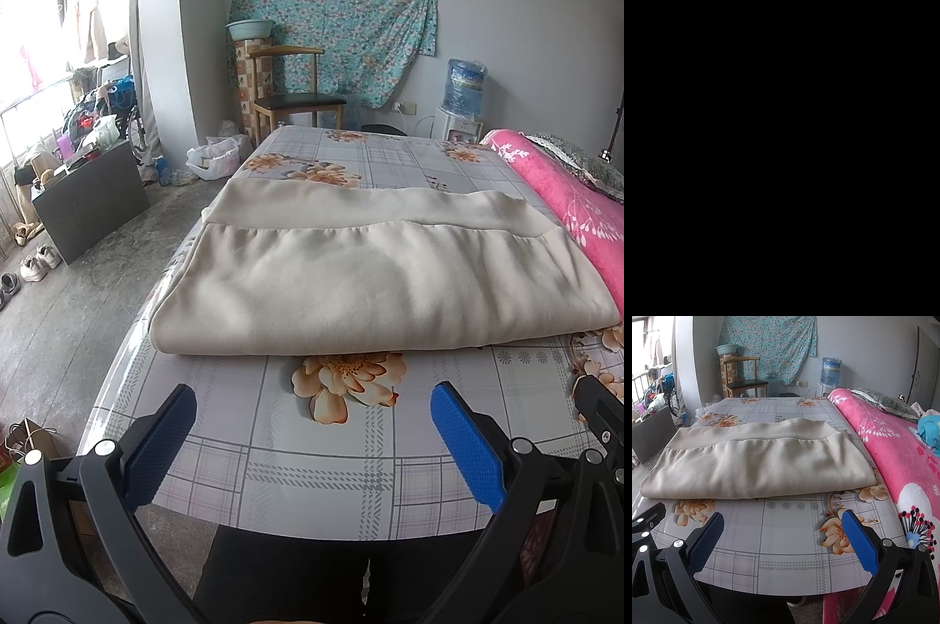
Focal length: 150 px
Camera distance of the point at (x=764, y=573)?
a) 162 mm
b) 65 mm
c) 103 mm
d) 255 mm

a

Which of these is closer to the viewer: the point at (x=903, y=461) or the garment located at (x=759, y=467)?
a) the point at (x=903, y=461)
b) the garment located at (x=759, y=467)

b

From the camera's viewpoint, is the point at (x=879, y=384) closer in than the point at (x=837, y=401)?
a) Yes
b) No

b

